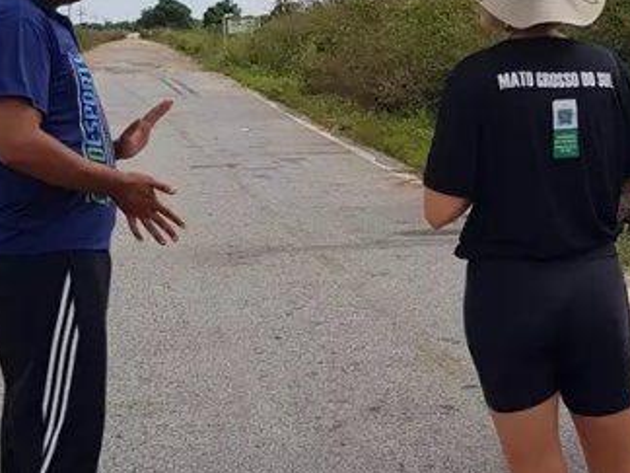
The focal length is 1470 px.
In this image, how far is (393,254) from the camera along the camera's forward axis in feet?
33.4

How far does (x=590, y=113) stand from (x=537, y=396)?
0.65 meters

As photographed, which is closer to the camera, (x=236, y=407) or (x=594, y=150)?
(x=594, y=150)

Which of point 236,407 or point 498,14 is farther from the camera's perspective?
point 236,407

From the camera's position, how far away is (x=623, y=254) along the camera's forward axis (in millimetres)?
9581

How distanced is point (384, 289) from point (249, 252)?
1894 mm

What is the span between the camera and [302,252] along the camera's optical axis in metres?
10.4

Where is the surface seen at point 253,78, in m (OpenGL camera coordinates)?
(-1.74, 4.57, -42.51)

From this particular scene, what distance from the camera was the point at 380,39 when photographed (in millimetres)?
25624

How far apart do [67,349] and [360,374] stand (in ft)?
10.1

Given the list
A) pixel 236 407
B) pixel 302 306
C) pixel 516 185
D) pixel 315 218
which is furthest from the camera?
pixel 315 218

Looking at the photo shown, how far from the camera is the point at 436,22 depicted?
2213 cm

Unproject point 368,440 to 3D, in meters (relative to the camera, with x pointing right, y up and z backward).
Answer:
(0.21, -0.78, -5.66)

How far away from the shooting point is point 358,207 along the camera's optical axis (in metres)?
12.9

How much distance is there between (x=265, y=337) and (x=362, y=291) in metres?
1.34

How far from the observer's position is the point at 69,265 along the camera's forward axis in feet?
12.2

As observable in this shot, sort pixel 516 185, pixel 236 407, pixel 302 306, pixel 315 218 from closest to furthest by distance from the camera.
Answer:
pixel 516 185
pixel 236 407
pixel 302 306
pixel 315 218

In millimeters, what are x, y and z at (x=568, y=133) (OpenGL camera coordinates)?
(571, 232, -3253)

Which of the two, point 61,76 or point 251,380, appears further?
point 251,380

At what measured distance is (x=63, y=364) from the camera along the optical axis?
12.3ft

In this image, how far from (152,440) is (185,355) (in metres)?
1.47

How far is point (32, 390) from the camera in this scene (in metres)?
3.77

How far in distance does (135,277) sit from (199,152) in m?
9.58
